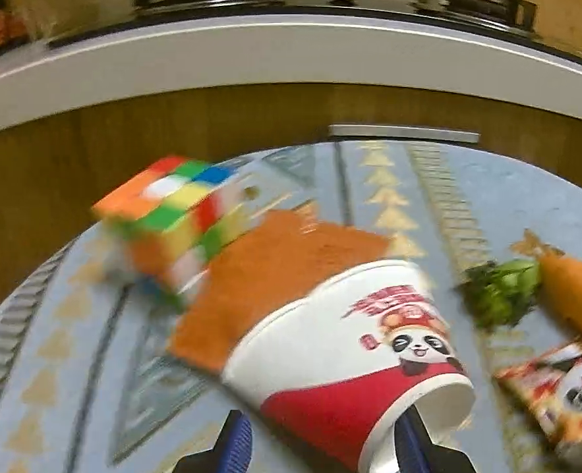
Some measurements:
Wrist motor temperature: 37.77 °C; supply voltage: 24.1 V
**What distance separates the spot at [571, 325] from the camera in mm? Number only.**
185

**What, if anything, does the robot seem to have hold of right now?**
It doesn't seem to have hold of anything, though its fingers are right by the red and white cup.

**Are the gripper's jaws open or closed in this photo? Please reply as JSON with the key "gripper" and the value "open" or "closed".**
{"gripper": "open"}

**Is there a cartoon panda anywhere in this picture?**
Yes, there is a cartoon panda in the picture.

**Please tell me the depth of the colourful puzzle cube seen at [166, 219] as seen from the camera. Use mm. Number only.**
176

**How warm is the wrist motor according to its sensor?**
The wrist motor is at 37.77 °C.

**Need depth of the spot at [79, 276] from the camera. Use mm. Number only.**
230

